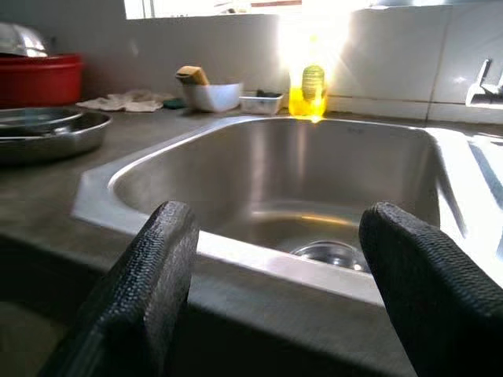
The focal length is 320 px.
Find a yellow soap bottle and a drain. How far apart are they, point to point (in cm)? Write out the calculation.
Yellow soap bottle: at (308, 78), depth: about 56.7 cm
Drain: at (335, 253), depth: about 47.8 cm
Offset across the image: about 29.5 cm
Depth offset = 56.7 - 47.8 = 8.9 cm
Straight-line distance = sqrt(offset across the image^2 + depth offset^2) = sqrt(29.5^2 + 8.9^2) = 30.8 cm
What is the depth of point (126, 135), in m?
0.47
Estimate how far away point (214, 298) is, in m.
0.15
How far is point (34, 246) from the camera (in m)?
0.20
